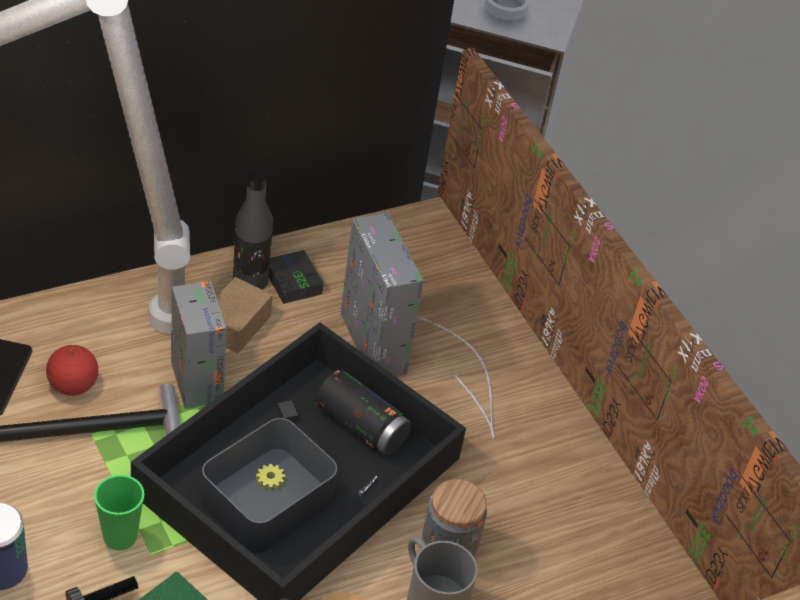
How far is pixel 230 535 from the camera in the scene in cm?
220.8

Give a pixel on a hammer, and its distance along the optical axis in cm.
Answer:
(101, 422), 229.8 cm

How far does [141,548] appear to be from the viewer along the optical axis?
7.152 feet

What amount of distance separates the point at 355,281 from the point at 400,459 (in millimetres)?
298

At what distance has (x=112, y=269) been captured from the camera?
2.680m

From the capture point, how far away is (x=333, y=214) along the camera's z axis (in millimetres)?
2833

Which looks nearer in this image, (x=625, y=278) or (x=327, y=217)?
(x=625, y=278)

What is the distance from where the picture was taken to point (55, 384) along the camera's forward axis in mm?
2321

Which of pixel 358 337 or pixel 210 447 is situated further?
pixel 358 337

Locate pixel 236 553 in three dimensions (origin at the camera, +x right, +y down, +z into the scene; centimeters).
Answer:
(-22.5, 34.9, 211.3)

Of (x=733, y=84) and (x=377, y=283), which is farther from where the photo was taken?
(x=733, y=84)

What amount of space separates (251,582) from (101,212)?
76.0 centimetres

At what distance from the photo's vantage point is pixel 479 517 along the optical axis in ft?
7.088

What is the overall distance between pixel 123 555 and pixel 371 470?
0.393 metres

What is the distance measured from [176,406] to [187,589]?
335 mm

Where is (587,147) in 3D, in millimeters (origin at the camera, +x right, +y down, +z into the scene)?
(513, -417, 4195)

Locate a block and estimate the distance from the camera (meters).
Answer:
(287, 411), 2.361 meters

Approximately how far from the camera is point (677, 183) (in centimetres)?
413.2

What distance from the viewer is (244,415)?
2.366 m
